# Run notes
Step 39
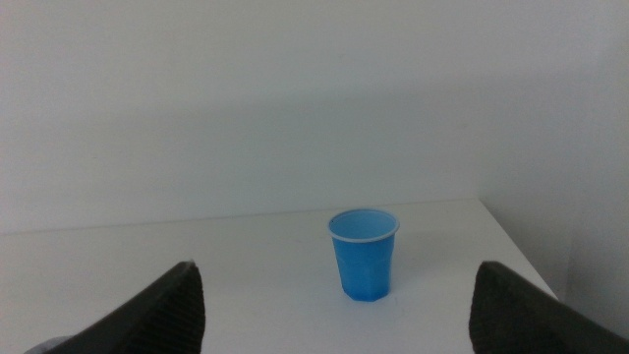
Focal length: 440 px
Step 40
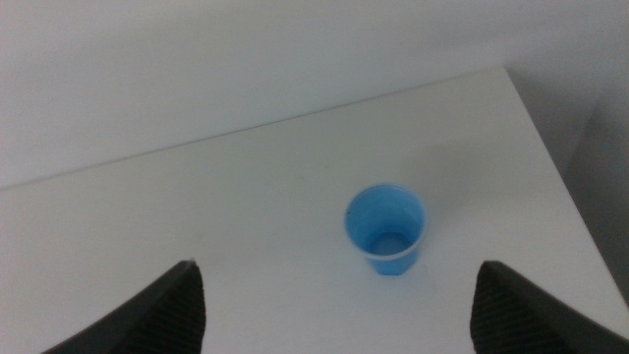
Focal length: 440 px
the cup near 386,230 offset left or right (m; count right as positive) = 0.065
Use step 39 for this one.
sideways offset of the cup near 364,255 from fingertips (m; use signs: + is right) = 0.040
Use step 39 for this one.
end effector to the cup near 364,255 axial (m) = 0.261
